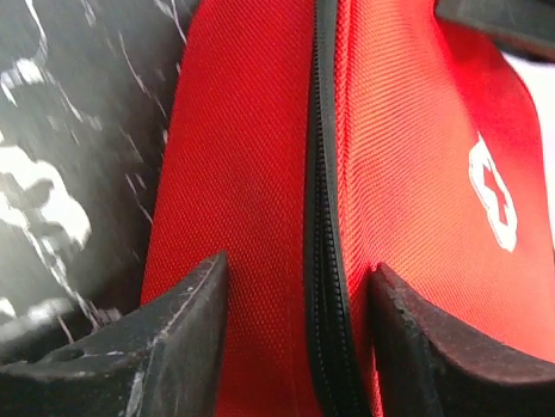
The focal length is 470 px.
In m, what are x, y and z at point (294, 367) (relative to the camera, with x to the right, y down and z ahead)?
(0.005, 0.043, 0.126)

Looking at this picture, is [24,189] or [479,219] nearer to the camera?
[24,189]

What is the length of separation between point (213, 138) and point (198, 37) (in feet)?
0.173

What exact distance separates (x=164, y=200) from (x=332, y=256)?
2.82 inches

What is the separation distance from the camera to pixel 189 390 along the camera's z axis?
3.72 inches

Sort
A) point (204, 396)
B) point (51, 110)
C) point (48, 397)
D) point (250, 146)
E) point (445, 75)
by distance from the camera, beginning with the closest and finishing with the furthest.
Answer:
point (48, 397), point (204, 396), point (250, 146), point (51, 110), point (445, 75)

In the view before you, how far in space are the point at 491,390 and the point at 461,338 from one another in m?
0.034

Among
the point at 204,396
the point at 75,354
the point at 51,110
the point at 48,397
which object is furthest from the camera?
the point at 51,110

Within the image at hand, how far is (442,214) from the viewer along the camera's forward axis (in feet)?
0.589

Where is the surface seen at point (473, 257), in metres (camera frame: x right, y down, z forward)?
(0.084, 0.021, 0.195)

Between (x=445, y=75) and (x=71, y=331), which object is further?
(x=445, y=75)

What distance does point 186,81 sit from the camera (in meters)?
0.182

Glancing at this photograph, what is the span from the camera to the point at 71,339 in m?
0.157

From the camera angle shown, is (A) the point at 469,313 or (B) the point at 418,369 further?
(A) the point at 469,313

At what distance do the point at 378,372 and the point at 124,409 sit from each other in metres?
0.076

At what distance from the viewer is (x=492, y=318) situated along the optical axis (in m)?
0.202

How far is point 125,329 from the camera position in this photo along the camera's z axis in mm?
91

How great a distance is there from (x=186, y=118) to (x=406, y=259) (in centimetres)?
9.2

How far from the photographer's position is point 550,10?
216 millimetres

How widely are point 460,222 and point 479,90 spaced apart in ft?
0.285

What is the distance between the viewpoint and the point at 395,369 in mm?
100

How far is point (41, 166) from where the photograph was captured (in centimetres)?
16.1

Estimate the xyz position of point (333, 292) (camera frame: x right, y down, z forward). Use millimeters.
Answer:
(15, 22, 122)
